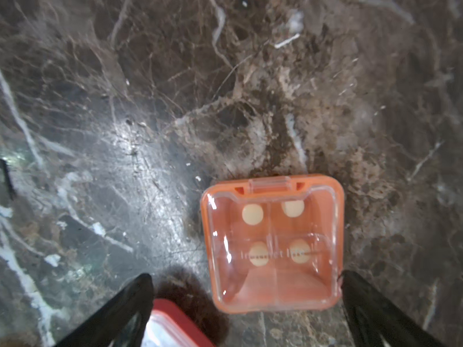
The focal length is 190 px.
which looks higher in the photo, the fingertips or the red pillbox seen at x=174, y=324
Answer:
the fingertips
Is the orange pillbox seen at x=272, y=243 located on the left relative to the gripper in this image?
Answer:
no
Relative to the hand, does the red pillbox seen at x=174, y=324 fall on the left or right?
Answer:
left
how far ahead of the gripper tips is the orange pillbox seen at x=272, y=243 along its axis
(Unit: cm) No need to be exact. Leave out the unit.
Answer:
2
